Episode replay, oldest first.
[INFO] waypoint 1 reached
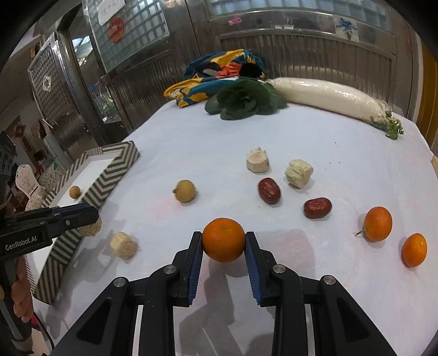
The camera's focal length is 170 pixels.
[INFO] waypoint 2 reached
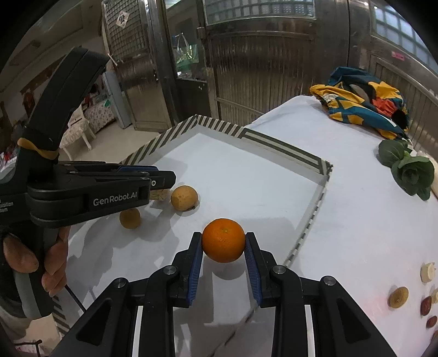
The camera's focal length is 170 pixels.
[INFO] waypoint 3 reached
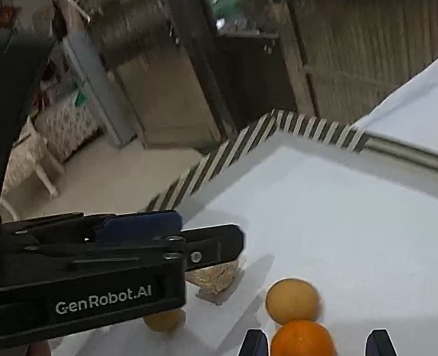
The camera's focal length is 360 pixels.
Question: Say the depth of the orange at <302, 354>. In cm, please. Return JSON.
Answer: {"answer_cm": 14.0}

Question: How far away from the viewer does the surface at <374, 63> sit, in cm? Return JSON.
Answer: {"answer_cm": 82.9}

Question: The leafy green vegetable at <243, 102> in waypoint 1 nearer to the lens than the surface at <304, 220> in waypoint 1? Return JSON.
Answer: {"answer": false}

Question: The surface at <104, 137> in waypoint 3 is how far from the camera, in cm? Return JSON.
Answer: {"answer_cm": 326.3}

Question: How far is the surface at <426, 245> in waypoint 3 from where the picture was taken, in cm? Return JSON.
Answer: {"answer_cm": 18.3}

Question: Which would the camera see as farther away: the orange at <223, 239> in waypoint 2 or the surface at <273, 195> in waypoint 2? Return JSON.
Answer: {"answer": "surface at <273, 195> in waypoint 2"}

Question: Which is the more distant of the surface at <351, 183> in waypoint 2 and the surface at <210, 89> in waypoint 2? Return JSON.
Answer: {"answer": "surface at <210, 89> in waypoint 2"}

